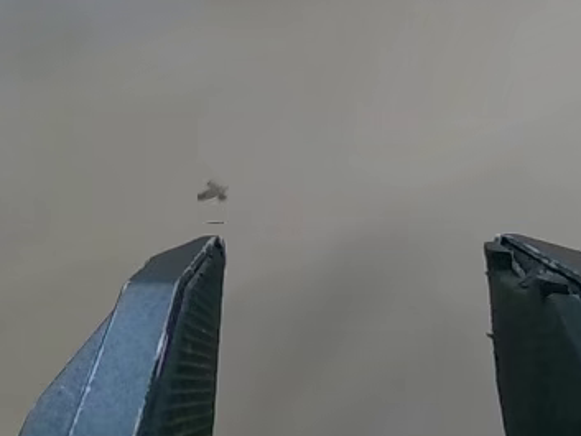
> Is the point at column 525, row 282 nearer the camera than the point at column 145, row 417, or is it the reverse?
The point at column 145, row 417.
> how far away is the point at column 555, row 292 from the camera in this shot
7.7 centimeters.
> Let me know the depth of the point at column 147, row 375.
6.6 centimeters.
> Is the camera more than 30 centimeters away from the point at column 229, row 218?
No.
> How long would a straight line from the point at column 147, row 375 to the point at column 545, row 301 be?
4.6 centimeters.
